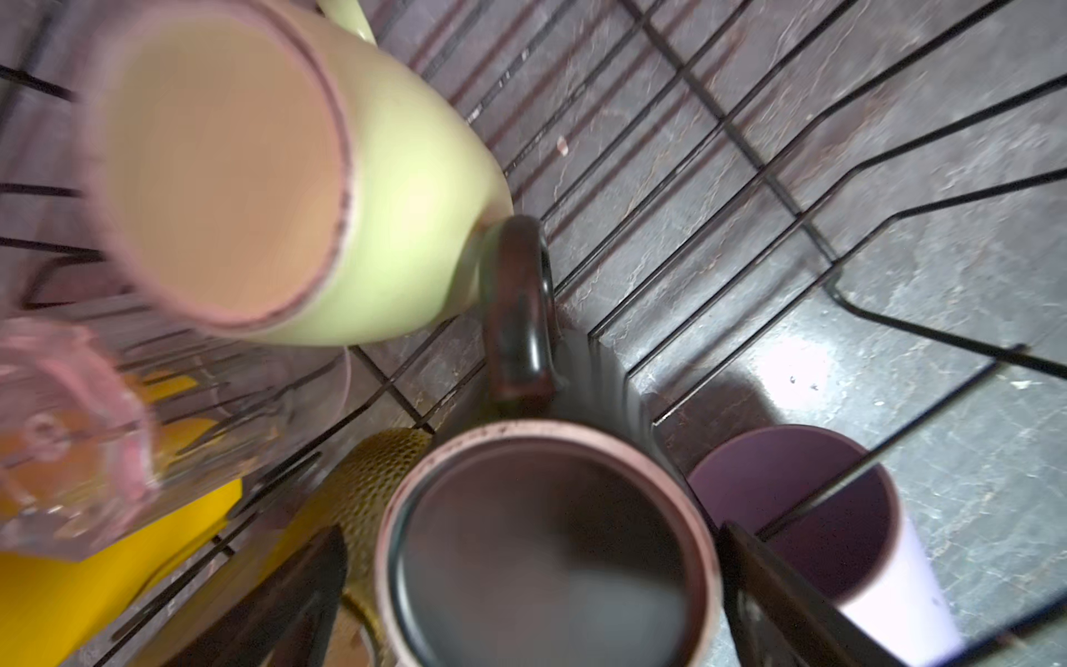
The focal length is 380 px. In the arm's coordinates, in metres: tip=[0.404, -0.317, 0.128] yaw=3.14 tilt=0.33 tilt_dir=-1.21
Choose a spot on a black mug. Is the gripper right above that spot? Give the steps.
Black mug: at (549, 548)
Spot straight below the gripper: (530, 542)
Offset right in the picture ≈ 0.006 m
Offset up in the picture ≈ 0.006 m
Picture right, in the arm's axes = (cos(yaw), sin(yaw)) = (cos(3.14), sin(3.14)) = (-1.000, 0.002)
Picture up, in the arm's axes = (-sin(yaw), cos(yaw)) = (-0.002, -1.000)
Move = offset right × picture right + offset up × picture up = 0.006 × (-1.000, 0.002) + 0.006 × (-0.002, -1.000) = (-0.006, -0.006) m
Goal = tip + move = (0.404, -0.317) + (-0.006, -0.006) = (0.398, -0.323) m
Distance to move = √((-0.006)² + (-0.006)²) = 0.008 m
Lined up (within 0.02 m)? 0.008 < 0.02, so yes
